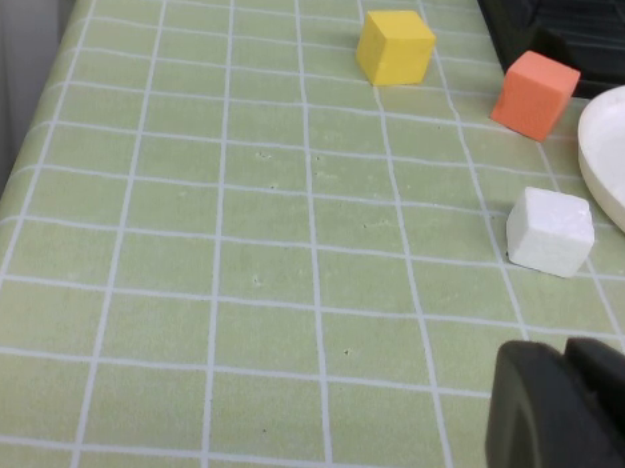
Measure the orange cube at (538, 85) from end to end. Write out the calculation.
True span ≈ 4.9 cm
Endpoints: (516, 131), (550, 60)
Apparent span = √((550 - 516)² + (131 - 60)²) = 79 px
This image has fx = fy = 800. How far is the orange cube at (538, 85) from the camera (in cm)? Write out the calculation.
Depth = focal length · true span / apparent span = 800 · 4.9 / 79 = 49.6 cm
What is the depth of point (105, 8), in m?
0.60
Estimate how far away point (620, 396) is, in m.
0.09
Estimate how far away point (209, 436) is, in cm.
32.6
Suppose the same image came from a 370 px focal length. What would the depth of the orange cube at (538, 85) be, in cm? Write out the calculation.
Depth = focal length · true span / apparent span = 370 · 4.9 / 79 = 22.9 cm
